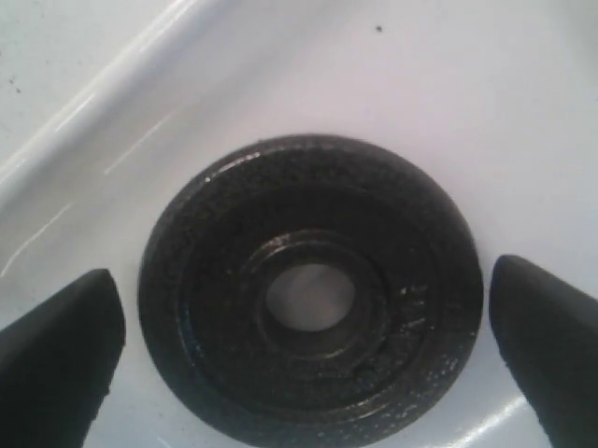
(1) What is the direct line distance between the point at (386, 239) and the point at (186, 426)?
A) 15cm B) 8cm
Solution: B)
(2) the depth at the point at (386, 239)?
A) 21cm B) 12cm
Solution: B)
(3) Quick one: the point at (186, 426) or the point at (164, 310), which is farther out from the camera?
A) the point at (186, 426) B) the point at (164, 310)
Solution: A)
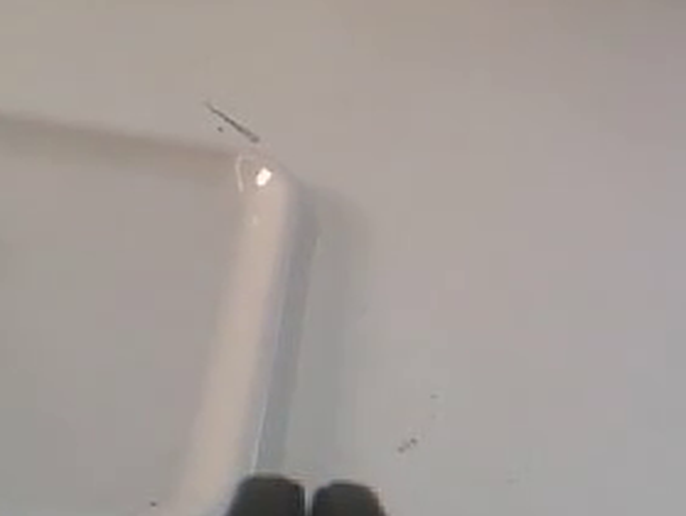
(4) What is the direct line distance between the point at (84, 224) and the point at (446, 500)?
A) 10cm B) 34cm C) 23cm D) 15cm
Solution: D)
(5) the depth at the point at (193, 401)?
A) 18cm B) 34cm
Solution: B)
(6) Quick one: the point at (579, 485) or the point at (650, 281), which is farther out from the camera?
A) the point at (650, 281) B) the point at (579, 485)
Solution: A)
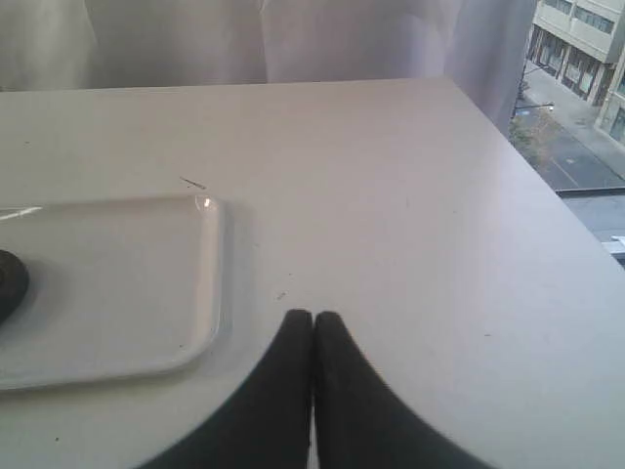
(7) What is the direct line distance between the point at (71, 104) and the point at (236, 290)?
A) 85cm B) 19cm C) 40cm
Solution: C)
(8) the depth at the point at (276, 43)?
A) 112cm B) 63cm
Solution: B)
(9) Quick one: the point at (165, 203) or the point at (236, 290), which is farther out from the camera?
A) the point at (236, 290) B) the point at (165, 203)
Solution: B)
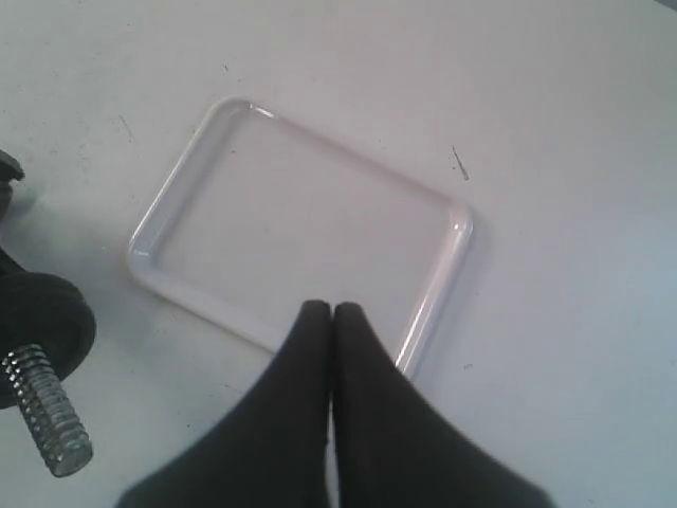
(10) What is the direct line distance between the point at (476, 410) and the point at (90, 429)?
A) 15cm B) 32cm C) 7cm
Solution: B)
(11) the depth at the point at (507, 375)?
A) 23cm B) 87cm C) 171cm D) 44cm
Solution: D)
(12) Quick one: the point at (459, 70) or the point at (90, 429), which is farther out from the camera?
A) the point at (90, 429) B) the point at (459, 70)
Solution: B)
